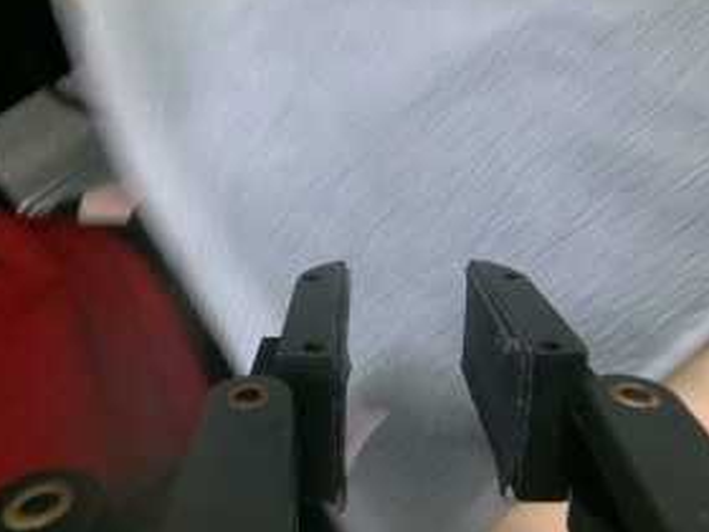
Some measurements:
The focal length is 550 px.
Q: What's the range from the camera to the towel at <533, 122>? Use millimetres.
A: 195
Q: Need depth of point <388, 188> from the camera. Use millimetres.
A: 198
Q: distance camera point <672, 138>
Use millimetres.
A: 187
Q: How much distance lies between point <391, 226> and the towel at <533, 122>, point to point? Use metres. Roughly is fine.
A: 0.06
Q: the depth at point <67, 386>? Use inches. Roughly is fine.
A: 9
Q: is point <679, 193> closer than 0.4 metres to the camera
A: Yes.
